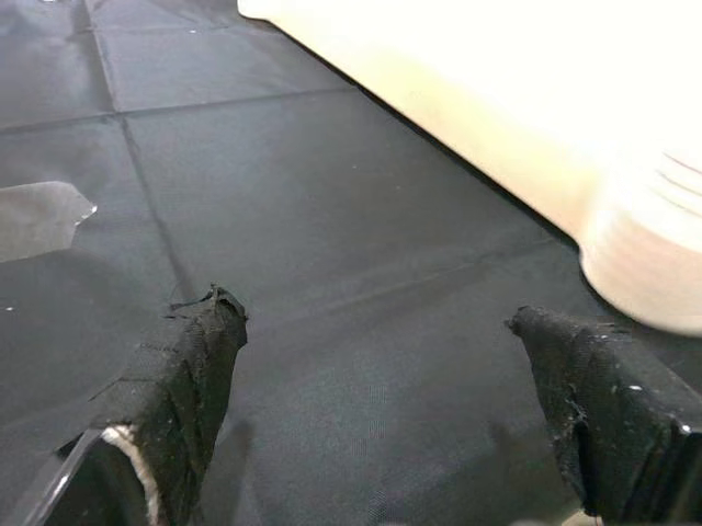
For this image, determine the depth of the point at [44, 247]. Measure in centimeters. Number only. 19
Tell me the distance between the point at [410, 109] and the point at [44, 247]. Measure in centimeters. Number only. 23
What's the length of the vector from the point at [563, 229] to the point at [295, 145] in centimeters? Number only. 16
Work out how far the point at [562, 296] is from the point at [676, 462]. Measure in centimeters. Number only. 13
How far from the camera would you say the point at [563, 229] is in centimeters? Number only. 22
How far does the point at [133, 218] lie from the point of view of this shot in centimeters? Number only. 21
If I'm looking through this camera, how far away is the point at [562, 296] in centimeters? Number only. 19
